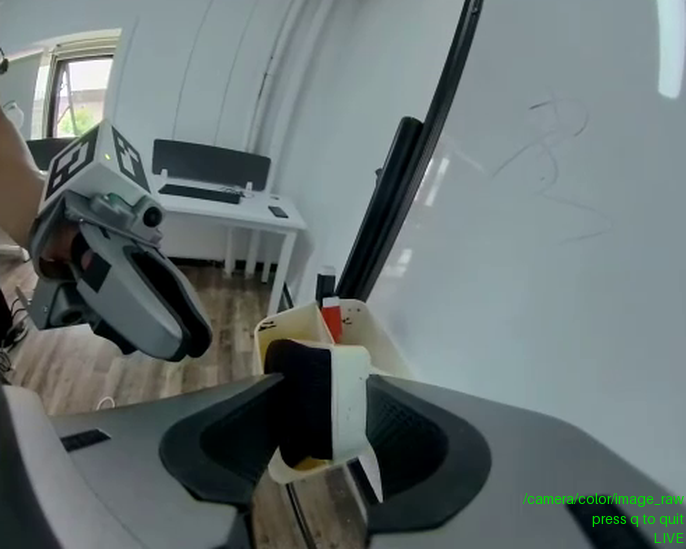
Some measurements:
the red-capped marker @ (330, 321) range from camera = 0.167 m
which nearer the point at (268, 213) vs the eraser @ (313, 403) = the eraser @ (313, 403)
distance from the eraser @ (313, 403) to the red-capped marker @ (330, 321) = 0.082 m
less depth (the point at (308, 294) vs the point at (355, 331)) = the point at (355, 331)
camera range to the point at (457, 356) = 0.118 m
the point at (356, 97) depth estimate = 0.891 m
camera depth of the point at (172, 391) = 0.876 m
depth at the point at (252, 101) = 1.087 m
